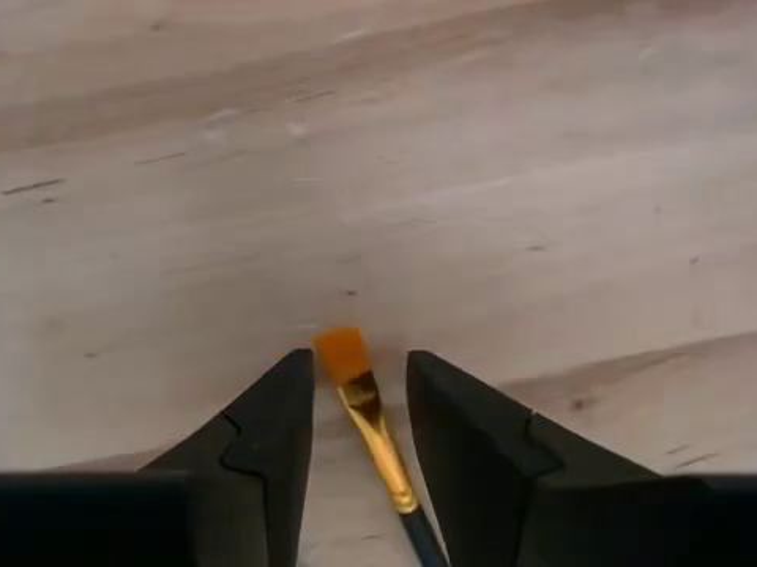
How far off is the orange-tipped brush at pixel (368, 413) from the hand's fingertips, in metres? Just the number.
0.009
